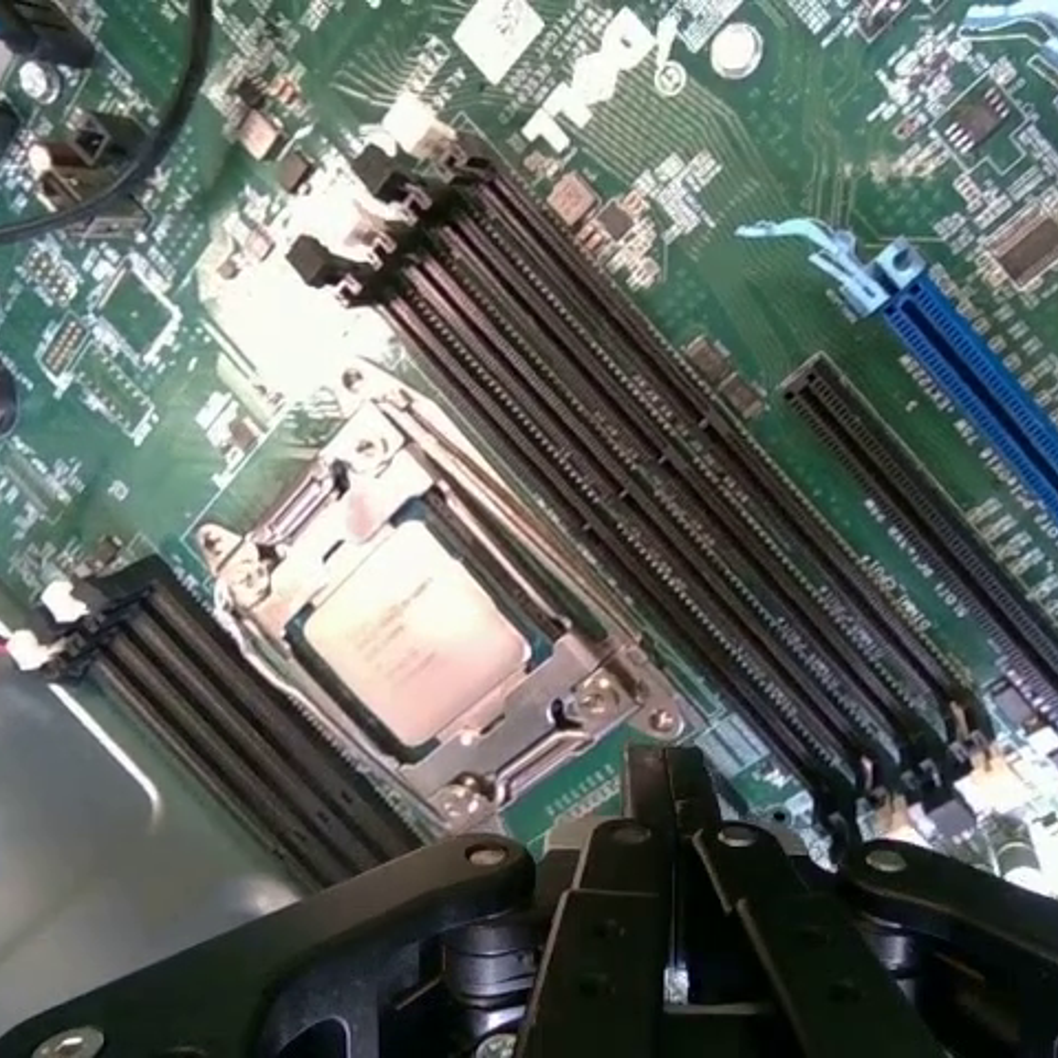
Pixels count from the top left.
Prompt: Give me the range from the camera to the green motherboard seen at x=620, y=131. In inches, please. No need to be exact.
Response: Somewhere near 6 in.

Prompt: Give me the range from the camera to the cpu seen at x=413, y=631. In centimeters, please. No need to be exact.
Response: Depth: 18 cm.

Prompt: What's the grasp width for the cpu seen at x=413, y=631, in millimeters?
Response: About 39 mm across.

